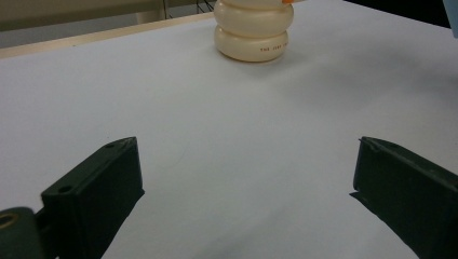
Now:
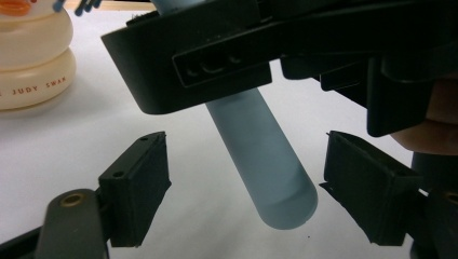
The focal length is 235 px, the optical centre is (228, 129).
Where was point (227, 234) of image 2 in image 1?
[419, 124]
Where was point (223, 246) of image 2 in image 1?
[418, 129]
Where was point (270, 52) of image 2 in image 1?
moved
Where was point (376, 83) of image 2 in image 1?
out of view
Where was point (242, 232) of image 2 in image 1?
[430, 124]
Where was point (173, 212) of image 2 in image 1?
[377, 111]
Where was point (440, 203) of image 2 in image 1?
on the gripper
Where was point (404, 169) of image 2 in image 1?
on the gripper
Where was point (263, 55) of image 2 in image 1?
moved
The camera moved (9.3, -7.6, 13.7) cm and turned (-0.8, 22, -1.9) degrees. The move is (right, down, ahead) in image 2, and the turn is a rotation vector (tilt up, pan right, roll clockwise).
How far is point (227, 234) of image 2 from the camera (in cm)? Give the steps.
Match in image 1: (419, 124)
Lens distortion: small
With the camera's turn undone = (419, 124) rotated by (0.8, -22, 1.9) degrees = (300, 126)
Parallax in y = 126 - 234 = -108 px
Pixels from centre = 126 - 129 = -3 px
Depth = (focal length × move down - pixels from centre × move ahead) / parallax = (235 × (-7.6) - (-3) × 13.7) / (-108) = (-1786 - (-41.1)) / (-108) = -1744.9 / (-108) = 16.2 cm
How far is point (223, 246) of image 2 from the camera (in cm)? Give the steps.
Match in image 1: (418, 129)
Lens distortion: small
With the camera's turn undone = (418, 129) rotated by (0.8, -22, 1.9) degrees = (300, 130)
Parallax in y = 130 - 246 = -116 px
Pixels from centre = 130 - 129 = 1 px
Depth = (focal length × move down - pixels from centre × move ahead) / parallax = (235 × (-7.6) - 1 × 13.7) / (-116) = (-1786 - 13.7) / (-116) = -1799.7 / (-116) = 15.5 cm
